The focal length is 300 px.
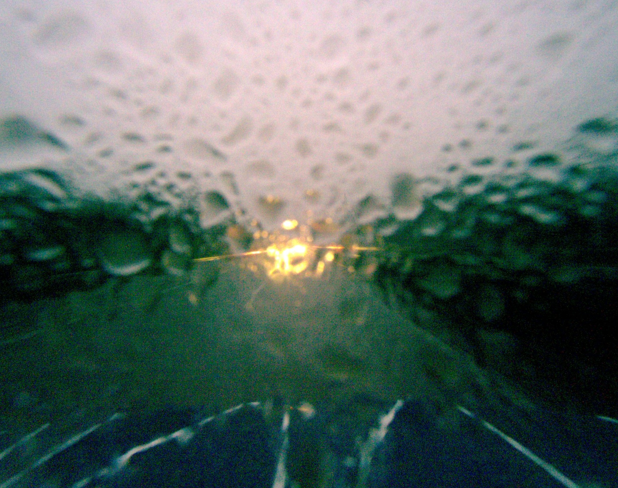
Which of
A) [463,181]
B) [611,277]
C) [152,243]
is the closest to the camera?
[611,277]

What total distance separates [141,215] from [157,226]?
5619mm

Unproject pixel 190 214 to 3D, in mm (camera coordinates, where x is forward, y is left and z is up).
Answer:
(59418, 23777, 5767)

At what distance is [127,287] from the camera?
14275 millimetres

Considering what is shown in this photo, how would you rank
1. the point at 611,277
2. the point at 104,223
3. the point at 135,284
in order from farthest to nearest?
the point at 104,223 → the point at 135,284 → the point at 611,277

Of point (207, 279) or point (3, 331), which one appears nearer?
point (3, 331)

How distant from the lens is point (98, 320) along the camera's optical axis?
7.30 m

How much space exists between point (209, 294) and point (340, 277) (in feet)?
22.2

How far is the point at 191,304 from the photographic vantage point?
29.7 feet

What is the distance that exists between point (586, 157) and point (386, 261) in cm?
4262

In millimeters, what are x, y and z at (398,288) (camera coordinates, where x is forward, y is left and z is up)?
(9851, -2872, -1464)

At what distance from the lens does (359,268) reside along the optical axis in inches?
699

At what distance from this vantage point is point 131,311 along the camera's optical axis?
8.31 meters

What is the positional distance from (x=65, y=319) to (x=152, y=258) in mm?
54384

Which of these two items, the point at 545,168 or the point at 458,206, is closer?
the point at 545,168

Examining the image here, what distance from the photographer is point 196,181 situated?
59.0m

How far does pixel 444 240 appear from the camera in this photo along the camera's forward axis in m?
62.5

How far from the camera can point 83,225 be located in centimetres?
4859

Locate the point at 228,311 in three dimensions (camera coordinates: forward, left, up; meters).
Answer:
(7.97, 2.17, -1.80)

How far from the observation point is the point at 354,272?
55.6ft

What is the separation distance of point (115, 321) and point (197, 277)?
36.3 ft

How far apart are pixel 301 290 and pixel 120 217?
55.7 m

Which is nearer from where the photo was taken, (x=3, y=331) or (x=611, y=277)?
(x=611, y=277)
